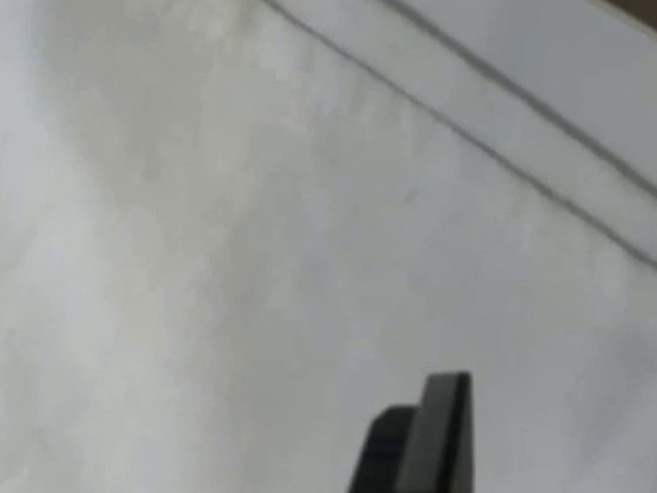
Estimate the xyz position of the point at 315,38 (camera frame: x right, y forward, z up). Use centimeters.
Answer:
(-0.2, 22.2, 4.3)

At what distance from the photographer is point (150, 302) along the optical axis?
0.768ft

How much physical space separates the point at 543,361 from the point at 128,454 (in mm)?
96

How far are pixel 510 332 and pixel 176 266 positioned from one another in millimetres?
75

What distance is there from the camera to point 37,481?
0.243m

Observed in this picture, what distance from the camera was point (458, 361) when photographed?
0.782 feet

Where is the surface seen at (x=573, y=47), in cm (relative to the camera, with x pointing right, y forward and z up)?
(5.3, 22.0, 4.4)

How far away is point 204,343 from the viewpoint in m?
0.236

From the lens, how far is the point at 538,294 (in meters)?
0.234

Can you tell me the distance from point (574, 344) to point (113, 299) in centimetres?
10.3

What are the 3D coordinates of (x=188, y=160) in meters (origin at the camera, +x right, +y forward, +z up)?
(-0.028, 0.227, 0.018)

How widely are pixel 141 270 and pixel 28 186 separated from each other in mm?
27

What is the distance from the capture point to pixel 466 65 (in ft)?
0.730

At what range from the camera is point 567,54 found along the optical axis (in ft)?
0.725

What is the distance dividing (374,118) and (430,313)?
0.046 metres

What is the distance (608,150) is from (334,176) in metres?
0.062

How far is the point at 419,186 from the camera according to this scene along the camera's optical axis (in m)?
0.229

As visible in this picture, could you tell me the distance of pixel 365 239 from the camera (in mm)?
231
